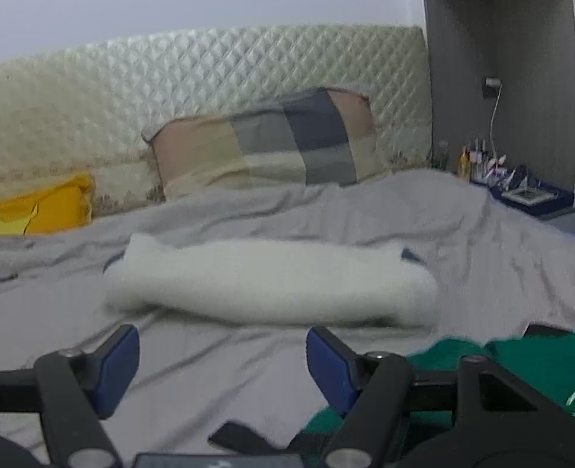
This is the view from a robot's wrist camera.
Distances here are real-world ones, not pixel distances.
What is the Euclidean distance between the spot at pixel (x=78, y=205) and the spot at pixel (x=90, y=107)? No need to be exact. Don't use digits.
Thirteen inches.
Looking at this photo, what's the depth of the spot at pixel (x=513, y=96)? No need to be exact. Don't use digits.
Sixty-one inches.
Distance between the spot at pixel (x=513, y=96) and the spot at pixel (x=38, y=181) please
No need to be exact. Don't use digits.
Seventy inches.
